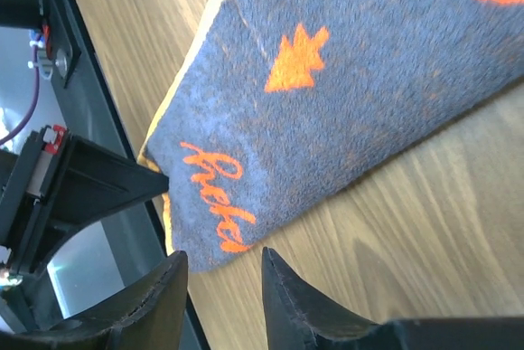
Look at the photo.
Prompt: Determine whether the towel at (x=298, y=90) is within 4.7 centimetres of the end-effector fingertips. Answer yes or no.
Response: No.

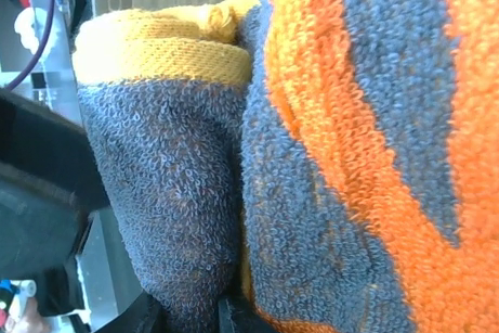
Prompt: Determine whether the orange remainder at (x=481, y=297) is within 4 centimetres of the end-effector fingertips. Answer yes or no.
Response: No.

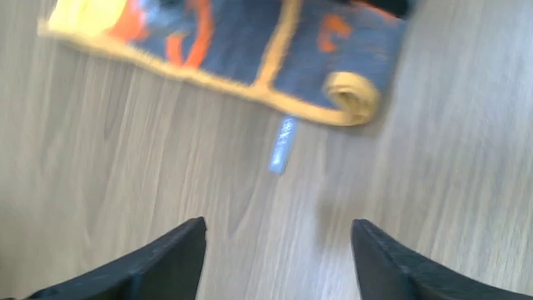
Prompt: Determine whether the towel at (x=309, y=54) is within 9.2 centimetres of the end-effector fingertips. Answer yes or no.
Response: No.

